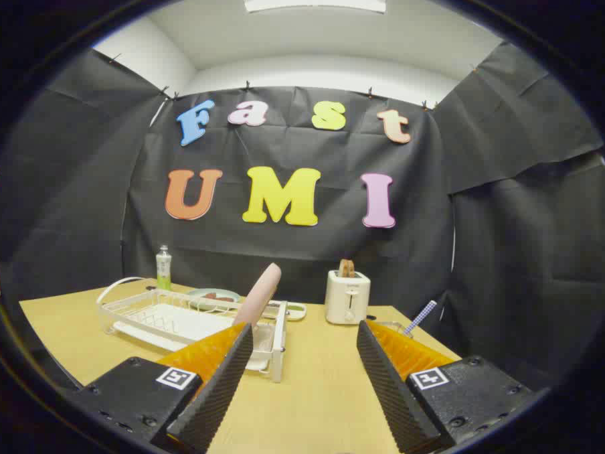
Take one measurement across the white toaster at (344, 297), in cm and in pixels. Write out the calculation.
Actual size ≈ 13.2 cm
Endpoints: (325, 296), (368, 299)
Size in the image = √((368 - 325)² + (299 - 296)²) = 43 px
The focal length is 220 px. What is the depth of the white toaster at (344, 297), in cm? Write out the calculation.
Distance from the camera = focal length · actual size / size in the image = 220 · 13.2 / 43 = 67.5 cm
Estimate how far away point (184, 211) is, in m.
0.942
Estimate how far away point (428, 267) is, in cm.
96.4
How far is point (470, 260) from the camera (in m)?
0.805
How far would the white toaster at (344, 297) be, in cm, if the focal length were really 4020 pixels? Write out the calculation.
Distance from the camera = focal length · actual size / size in the image = 4020 · 13.2 / 43 = 1234.0 cm
